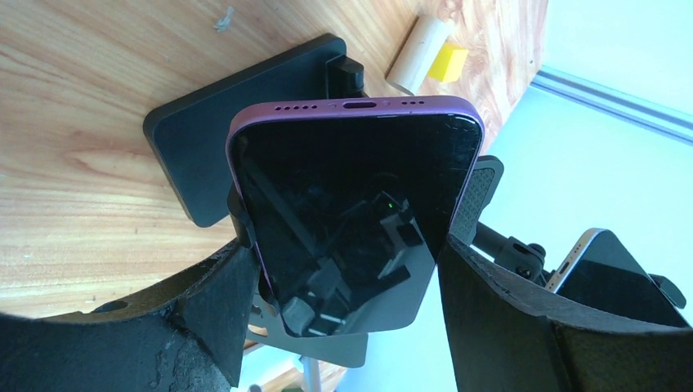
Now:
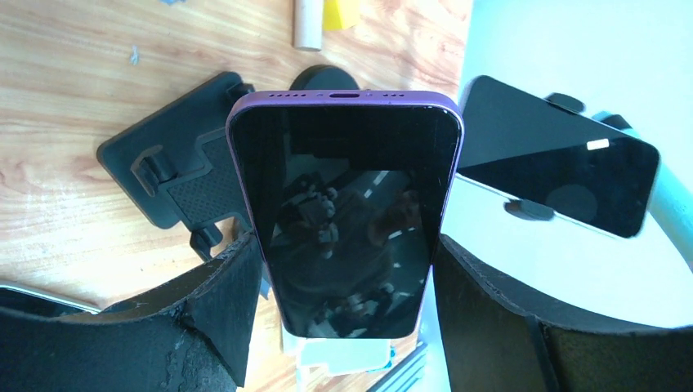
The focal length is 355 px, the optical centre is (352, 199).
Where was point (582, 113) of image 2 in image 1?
[678, 307]
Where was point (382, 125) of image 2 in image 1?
moved
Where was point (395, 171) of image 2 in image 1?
moved
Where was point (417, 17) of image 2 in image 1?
[486, 88]
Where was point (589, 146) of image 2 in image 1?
hidden
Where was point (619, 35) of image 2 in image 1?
[637, 184]
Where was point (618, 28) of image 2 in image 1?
[638, 178]
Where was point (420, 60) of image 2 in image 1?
hidden
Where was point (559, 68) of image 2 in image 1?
[573, 188]
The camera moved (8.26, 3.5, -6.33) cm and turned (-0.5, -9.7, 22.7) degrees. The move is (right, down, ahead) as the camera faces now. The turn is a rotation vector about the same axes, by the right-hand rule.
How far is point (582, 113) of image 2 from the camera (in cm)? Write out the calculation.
Match in image 1: (678, 307)
Lens distortion: small
Without the rotation = (678, 307) rotated by (0.5, 9.7, -22.7) degrees = (831, 151)
Parallax in x = 831 - 582 = 249 px
Pixels from centre = 831 - 352 = 479 px
Depth = (focal length × move right - pixels from centre × move ahead) / parallax = (355 × 8.26 - 479 × (-6.33)) / 249 = (2932.3 - (-3032.07)) / 249 = 5964.37 / 249 = 24.0 cm
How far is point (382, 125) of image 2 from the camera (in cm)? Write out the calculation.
Match in image 1: it moved, so can't triangulate
Estimated depth ≈ 10.1 cm
